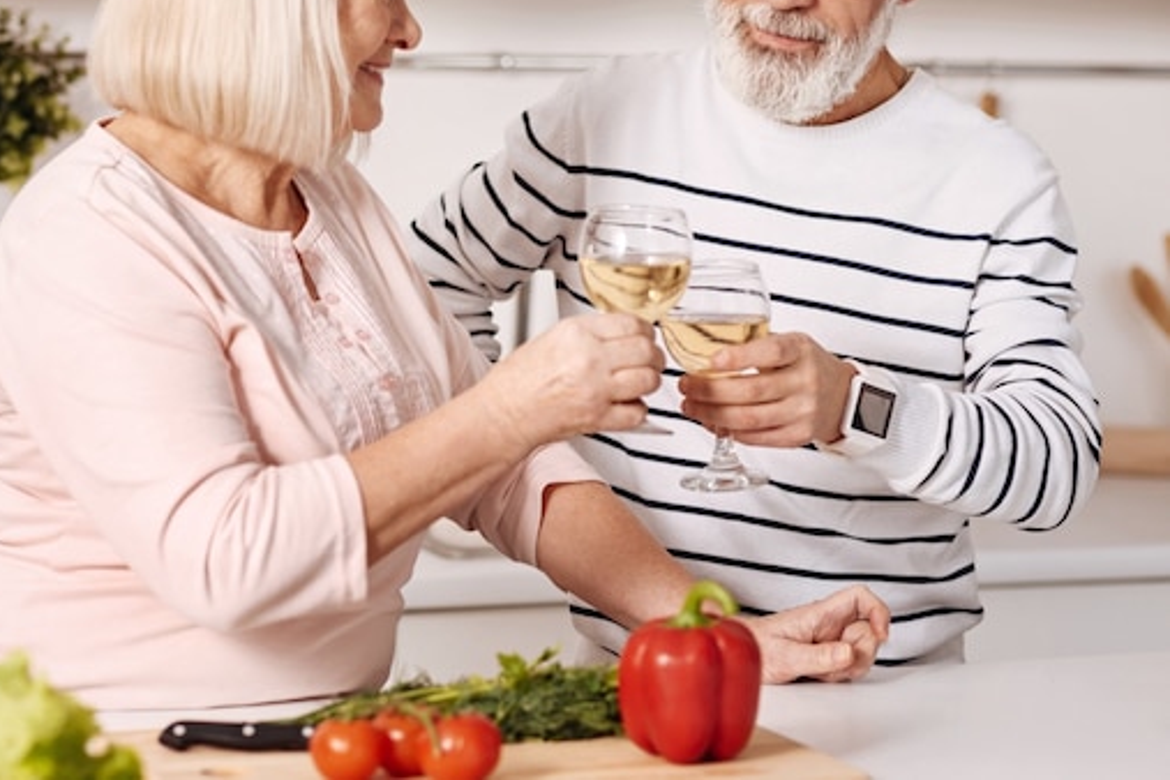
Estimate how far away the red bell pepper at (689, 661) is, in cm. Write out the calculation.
Opposite edges: (695, 583), (693, 764)
Physical size across the line of sight ≈ 11.6 cm
Size in pixels = √((695 − 693)² + (764 − 583)²) = 181 px
Focal length ≈ 2220 px
Distance from the camera = focal length × physical size ÷ size in pixels = 2220 × 11.6 ÷ 181 = 142.3 cm
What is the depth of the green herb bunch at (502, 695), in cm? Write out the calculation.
Opposite edges: (303, 717), (618, 707)
Physical size across the line of sight ≈ 20.9 cm
Size in pixels = √((618 − 303)² + (717 − 707)²) = 315 px
Distance from the camera = focal length × physical size ÷ size in pixels = 2220 × 20.9 ÷ 315 = 147.3 cm
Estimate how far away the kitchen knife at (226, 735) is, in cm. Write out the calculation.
Opposite edges: (158, 735), (311, 735)
Physical size across the line of sight ≈ 9.7 cm
Size in pixels = 311 − 158 = 153 px
Distance from the camera = focal length × physical size ÷ size in pixels = 2220 × 9.7 ÷ 153 = 140.7 cm
